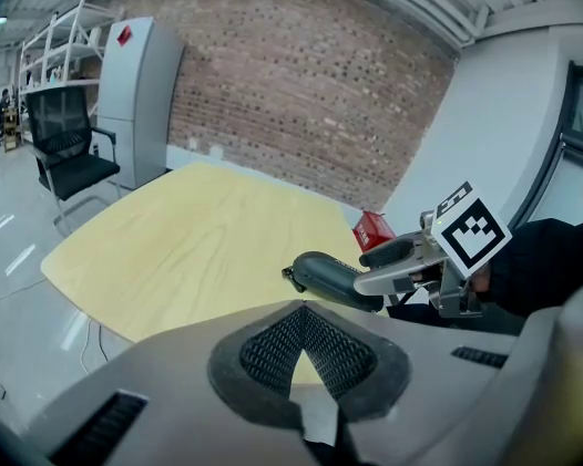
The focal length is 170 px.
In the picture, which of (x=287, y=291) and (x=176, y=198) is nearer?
(x=287, y=291)

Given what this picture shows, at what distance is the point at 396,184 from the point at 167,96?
253.9 cm

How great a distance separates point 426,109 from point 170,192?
2.106 meters

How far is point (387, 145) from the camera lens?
1.383 meters

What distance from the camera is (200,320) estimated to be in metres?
0.185

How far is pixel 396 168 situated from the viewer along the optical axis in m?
1.512

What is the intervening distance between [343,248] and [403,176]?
1712 mm

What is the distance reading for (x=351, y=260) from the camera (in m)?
0.381

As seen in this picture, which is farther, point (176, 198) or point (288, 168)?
point (288, 168)

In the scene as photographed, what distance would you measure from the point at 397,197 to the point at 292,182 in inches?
45.93

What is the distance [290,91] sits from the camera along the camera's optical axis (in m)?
1.179

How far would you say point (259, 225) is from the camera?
1.229 feet

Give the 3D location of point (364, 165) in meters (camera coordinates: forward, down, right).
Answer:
(1.537, -0.690, 0.743)

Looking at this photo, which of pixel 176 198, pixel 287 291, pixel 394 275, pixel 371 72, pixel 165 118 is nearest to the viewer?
pixel 394 275

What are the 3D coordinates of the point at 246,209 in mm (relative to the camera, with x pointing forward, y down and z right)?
(407, -57, -112)

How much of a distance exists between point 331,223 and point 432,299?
0.357m

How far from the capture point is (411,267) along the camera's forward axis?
0.160 meters

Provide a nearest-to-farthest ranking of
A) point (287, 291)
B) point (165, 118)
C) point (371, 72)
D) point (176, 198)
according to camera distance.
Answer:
point (287, 291), point (176, 198), point (371, 72), point (165, 118)

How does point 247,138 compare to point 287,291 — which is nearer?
point 287,291

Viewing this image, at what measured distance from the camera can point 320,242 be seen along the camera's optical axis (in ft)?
1.304

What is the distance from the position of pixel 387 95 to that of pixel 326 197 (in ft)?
3.960

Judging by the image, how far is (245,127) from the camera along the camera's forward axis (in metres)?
1.394

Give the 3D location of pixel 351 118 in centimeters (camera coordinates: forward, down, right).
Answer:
(128.1, -105.3, 55.2)
